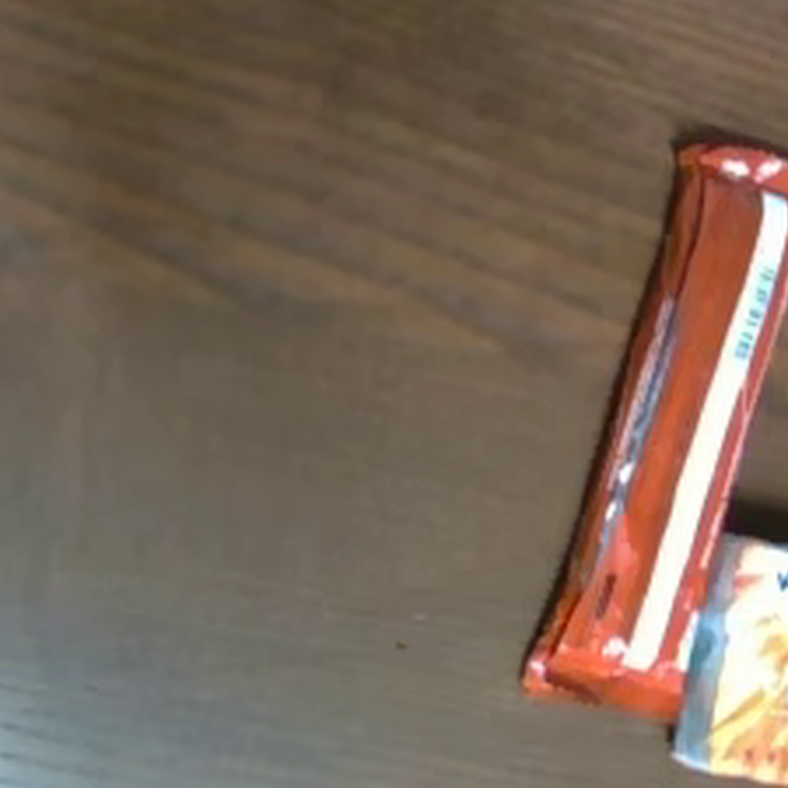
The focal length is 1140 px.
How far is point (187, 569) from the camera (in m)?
0.338
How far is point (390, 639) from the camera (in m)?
0.352
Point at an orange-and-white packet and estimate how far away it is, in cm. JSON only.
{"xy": [754, 197], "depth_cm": 34.5}
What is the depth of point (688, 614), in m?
0.348
